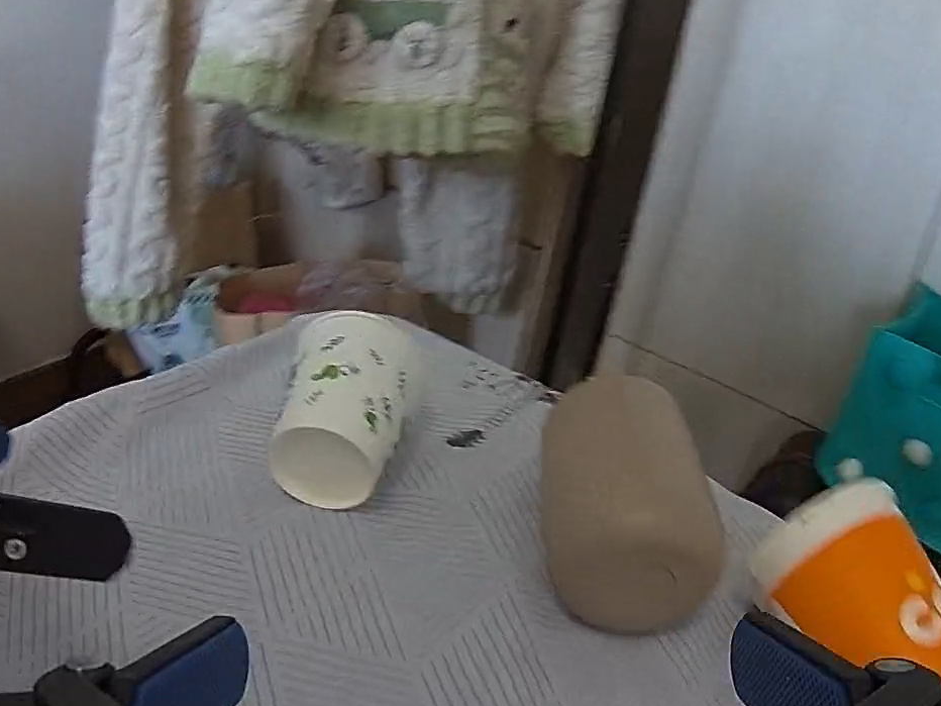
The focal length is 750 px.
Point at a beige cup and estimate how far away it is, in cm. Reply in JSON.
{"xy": [629, 500], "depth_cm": 29.8}
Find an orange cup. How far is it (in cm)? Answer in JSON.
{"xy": [872, 582], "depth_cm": 28.1}
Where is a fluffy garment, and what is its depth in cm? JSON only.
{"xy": [314, 20], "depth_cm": 57.7}
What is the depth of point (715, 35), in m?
0.765
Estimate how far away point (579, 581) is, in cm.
30.7
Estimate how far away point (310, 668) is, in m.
0.279
